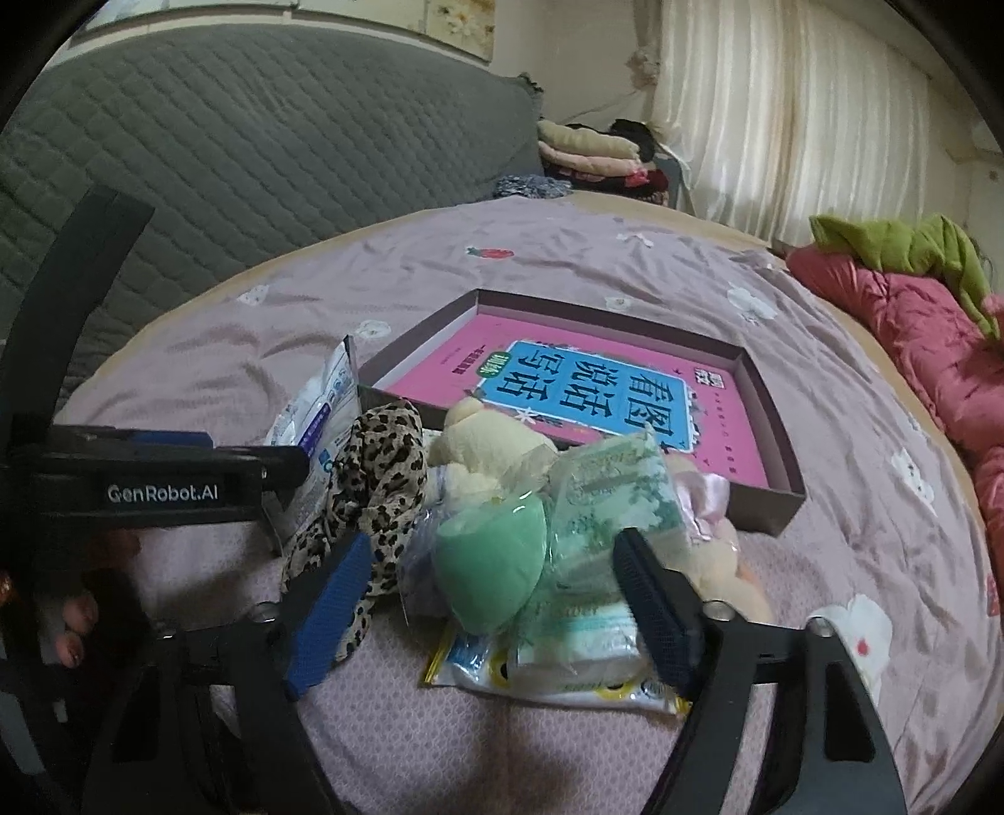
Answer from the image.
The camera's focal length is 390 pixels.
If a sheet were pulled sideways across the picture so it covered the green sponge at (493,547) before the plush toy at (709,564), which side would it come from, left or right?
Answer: Left.
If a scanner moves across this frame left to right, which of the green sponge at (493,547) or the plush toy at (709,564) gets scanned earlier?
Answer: The green sponge.
